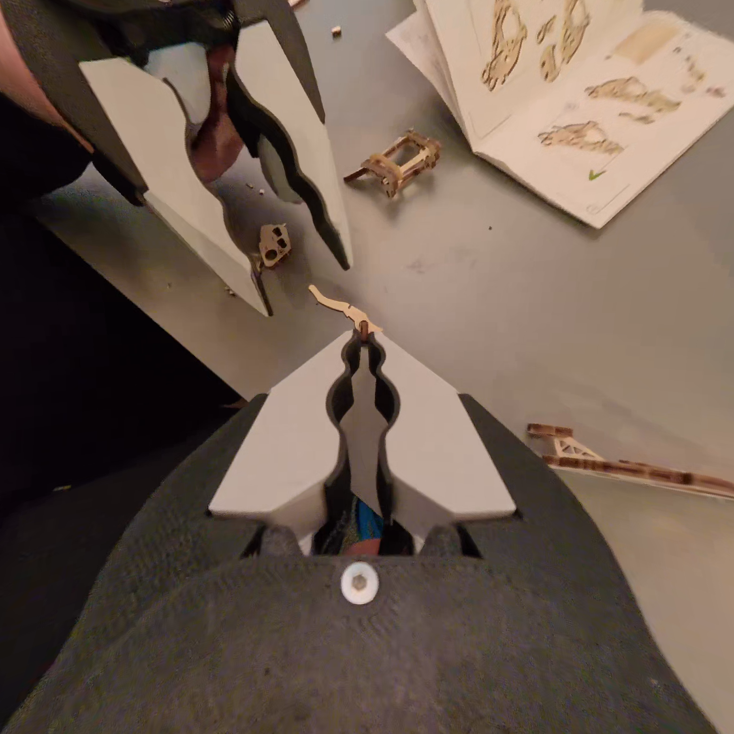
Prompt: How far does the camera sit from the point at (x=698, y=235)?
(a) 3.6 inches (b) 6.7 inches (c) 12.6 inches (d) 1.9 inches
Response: (b) 6.7 inches

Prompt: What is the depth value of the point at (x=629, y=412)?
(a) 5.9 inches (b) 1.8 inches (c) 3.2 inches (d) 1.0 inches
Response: (a) 5.9 inches

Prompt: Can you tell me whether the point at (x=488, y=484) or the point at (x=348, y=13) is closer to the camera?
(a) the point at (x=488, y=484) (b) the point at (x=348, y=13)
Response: (a) the point at (x=488, y=484)

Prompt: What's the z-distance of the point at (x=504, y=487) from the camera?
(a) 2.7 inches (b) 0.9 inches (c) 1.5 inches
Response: (a) 2.7 inches

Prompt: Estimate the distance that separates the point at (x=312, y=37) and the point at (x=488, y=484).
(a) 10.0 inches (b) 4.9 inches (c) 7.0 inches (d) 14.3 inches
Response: (d) 14.3 inches

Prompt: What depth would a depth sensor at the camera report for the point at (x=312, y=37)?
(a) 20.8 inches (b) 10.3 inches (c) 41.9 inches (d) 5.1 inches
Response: (b) 10.3 inches

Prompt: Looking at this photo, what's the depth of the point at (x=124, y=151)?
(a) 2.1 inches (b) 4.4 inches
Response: (b) 4.4 inches

